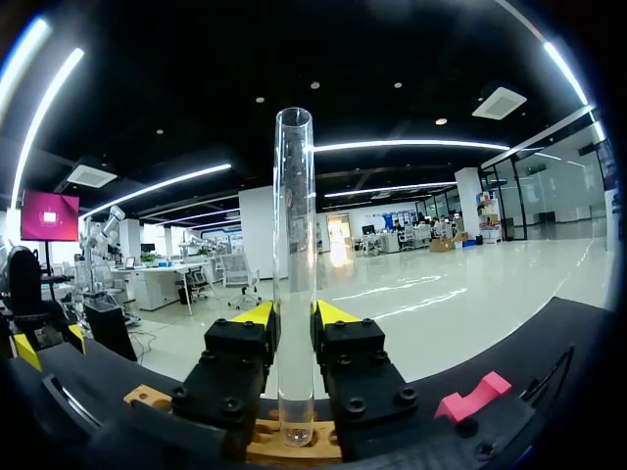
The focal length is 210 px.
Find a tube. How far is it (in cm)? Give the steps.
Position in the image: (295, 190)
Edges: (273, 277), (315, 277)
Apparent span = 315 - 273 = 42 px
True span ≈ 2.1 cm
Distance = focal length × true span / apparent span = 210 × 2.1 / 42 = 10.5 cm
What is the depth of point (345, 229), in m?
5.901
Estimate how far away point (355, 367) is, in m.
0.061
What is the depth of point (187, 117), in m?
2.404
